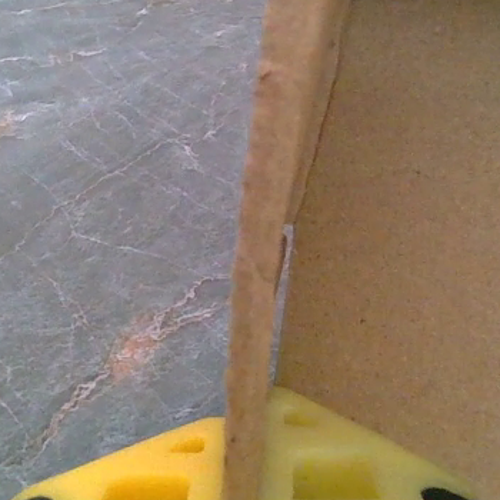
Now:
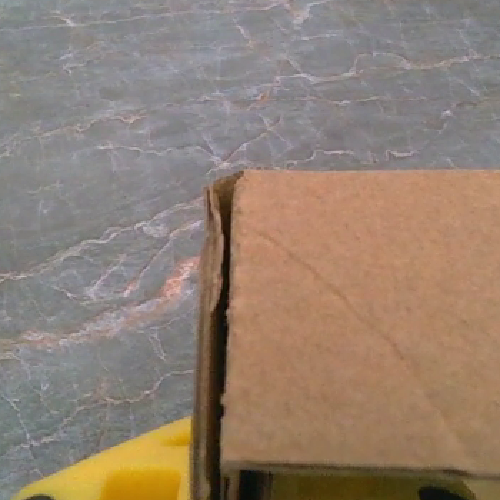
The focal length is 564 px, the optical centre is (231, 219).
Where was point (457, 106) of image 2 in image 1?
[154, 5]
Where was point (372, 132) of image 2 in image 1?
[55, 36]
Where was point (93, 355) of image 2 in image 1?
out of view
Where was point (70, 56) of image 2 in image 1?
out of view
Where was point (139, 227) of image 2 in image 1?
out of view
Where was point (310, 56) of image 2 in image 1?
out of view
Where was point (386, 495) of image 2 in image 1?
on the gripper
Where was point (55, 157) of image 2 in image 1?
out of view
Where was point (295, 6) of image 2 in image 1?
out of view
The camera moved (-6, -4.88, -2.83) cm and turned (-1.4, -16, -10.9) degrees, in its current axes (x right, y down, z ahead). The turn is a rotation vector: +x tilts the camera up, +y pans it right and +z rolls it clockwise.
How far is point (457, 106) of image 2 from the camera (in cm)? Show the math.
In image 1: (154, 5)
Lens distortion: small
Without the rotation = (154, 5) rotated by (1.4, 16, 10.9) degrees = (356, -9)
Disparity in y = -9 − 106 = -115 px
Pixels from centre = -9 − 219 = -228 px
Depth = (focal length × move down − pixels from centre × move ahead) / disparity = (564 × (-4.88) − (-228) × (-2.83)) / (-115) = (-2752.32 − 645.24) / (-115) = -3397.56 / (-115) = 29.5 cm
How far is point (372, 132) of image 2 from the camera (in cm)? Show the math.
In image 1: (55, 36)
Lens distortion: small
Without the rotation = (55, 36) rotated by (1.4, 16, 10.9) degrees = (254, 13)
Disparity in y = 13 − 132 = -119 px
Pixels from centre = 13 − 219 = -206 px
Depth = (focal length × move down − pixels from centre × move ahead) / disparity = (564 × (-4.88) − (-206) × (-2.83)) / (-119) = (-2752.32 − 582.98) / (-119) = -3335.3 / (-119) = 28.0 cm
